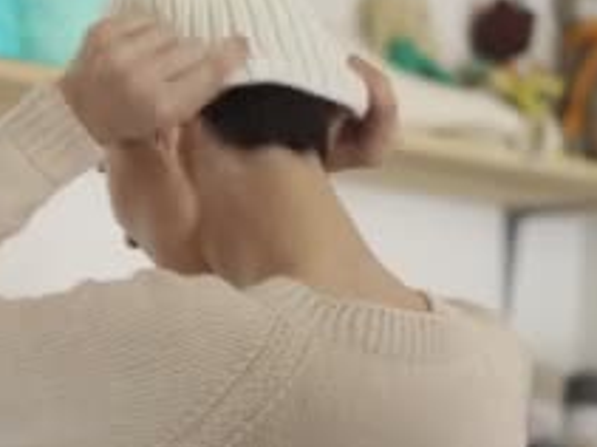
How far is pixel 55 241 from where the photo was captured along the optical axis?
2136mm

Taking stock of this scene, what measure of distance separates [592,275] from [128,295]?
173 cm

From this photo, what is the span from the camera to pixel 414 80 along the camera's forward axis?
7.57 ft

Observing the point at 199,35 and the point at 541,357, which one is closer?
the point at 199,35

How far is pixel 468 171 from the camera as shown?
2.37 m

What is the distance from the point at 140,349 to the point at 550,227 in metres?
1.70

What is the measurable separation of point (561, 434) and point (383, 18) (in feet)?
1.84

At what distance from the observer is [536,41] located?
2679 millimetres

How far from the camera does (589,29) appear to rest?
261 centimetres

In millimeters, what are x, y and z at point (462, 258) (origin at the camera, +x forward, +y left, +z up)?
(2569, -205, -45)

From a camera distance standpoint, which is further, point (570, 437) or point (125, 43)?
point (570, 437)

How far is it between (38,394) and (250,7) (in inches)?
11.8

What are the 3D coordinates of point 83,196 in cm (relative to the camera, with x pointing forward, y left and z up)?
(216, 23, 3)

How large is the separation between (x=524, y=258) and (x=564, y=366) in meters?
0.16

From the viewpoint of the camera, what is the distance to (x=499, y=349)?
1208 millimetres

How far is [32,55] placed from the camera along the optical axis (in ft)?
6.49

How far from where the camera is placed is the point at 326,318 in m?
1.11

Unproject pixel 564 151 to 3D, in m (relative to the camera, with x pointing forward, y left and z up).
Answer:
(2.51, -0.32, 0.09)

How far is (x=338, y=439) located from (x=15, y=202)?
0.80 feet

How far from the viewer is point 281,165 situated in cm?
122

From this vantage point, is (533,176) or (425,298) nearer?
(425,298)
